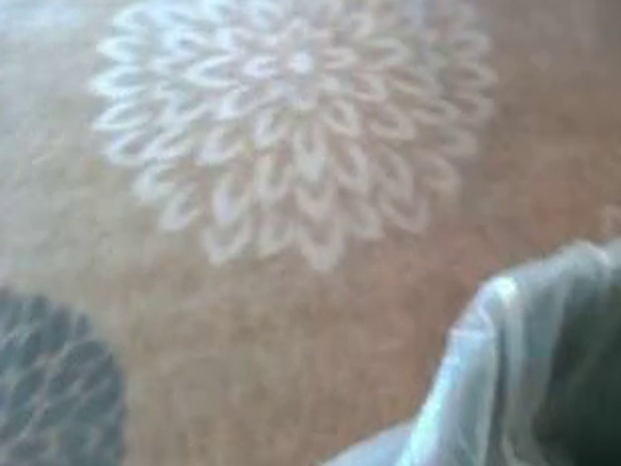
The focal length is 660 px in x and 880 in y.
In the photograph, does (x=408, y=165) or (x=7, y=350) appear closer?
(x=7, y=350)

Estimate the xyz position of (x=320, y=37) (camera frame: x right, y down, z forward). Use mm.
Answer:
(17, -185, 860)

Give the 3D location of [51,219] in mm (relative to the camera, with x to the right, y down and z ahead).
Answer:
(-255, -7, 725)

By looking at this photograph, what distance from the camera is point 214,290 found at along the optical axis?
0.66 metres

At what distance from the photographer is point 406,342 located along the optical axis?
615mm

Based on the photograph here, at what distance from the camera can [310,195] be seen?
2.366 ft

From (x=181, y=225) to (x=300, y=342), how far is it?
0.549ft

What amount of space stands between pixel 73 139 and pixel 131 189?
91mm

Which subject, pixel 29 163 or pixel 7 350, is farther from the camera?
pixel 29 163

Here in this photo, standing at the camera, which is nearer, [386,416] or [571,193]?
[386,416]

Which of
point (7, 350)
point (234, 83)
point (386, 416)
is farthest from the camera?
point (234, 83)

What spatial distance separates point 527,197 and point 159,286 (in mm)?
388

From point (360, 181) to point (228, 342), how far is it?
201 millimetres

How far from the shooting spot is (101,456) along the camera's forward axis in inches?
22.99

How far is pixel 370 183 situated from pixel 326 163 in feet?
0.17

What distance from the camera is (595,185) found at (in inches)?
27.73

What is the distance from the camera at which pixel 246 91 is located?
0.81 metres

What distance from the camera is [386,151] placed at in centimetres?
75.1

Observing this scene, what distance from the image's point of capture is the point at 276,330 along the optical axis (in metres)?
0.63

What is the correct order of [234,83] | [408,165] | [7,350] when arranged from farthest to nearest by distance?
[234,83]
[408,165]
[7,350]

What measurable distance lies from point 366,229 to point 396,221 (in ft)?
0.11

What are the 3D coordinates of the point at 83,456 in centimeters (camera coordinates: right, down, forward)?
(-18.8, 14.3, 58.5)

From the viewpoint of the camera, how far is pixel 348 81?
815mm
